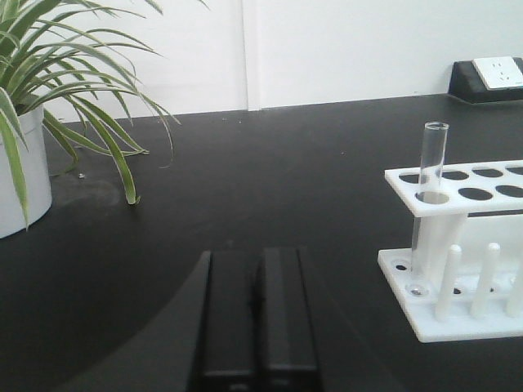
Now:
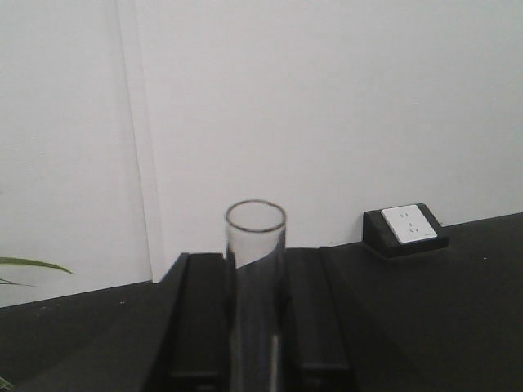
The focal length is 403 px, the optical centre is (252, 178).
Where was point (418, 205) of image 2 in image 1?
[513, 58]
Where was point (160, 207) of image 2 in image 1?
[258, 40]
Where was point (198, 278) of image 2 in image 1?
on the gripper
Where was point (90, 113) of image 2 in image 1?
out of view
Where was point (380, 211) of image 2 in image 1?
[471, 61]
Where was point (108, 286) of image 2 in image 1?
[212, 110]
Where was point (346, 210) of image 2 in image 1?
[435, 58]
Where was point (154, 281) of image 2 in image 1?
[249, 109]
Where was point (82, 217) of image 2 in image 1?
[193, 43]
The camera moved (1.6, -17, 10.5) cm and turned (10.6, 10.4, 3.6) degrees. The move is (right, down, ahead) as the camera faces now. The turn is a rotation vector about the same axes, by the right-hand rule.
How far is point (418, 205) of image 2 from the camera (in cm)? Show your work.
Match in image 1: (513, 58)
Lens distortion: small
With the camera's turn undone = (513, 58) rotated by (-10.6, -10.4, -3.6) degrees = (407, 131)
Disparity in y = 131 - 205 = -74 px
Pixels from centre = 131 - 178 = -47 px
Depth = (focal length * move down - pixels from centre * move ahead) / disparity = (403 * (-17) - (-47) * 10.5) / (-74) = (-6851 - (-493.5)) / (-74) = -6357.5 / (-74) = 85.9 cm
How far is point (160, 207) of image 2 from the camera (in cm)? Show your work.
Match in image 1: (258, 40)
Lens distortion: small
With the camera's turn undone = (258, 40) rotated by (-10.6, -10.4, -3.6) degrees = (179, 120)
Disparity in y = 120 - 207 = -87 px
Pixels from centre = 120 - 178 = -58 px
Depth = (focal length * move down - pixels from centre * move ahead) / disparity = (403 * (-17) - (-58) * 10.5) / (-87) = (-6851 - (-609)) / (-87) = -6242 / (-87) = 71.7 cm
